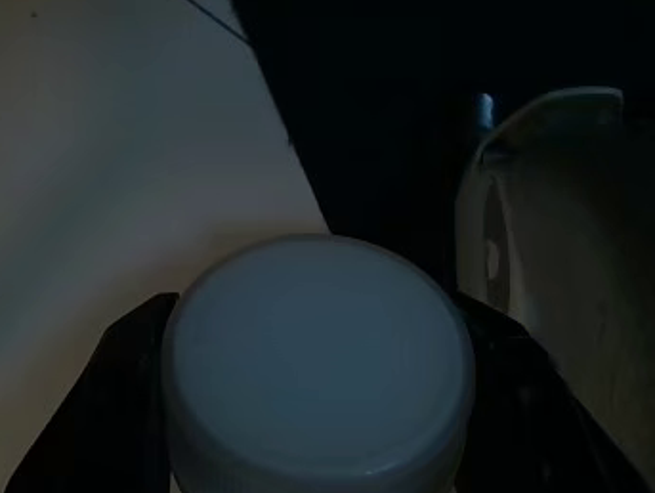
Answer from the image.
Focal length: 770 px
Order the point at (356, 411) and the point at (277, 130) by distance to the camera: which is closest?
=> The point at (356, 411)
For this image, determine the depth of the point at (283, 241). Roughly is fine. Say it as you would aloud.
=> Ninety-eight millimetres
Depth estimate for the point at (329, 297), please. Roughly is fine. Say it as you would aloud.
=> Ninety-one millimetres
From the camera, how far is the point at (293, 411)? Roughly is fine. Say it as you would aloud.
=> Eighty-one millimetres
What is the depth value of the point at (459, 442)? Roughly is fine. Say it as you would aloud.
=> Eighty-four millimetres
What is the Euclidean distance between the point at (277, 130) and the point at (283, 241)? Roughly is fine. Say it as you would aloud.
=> Five hundred nineteen millimetres
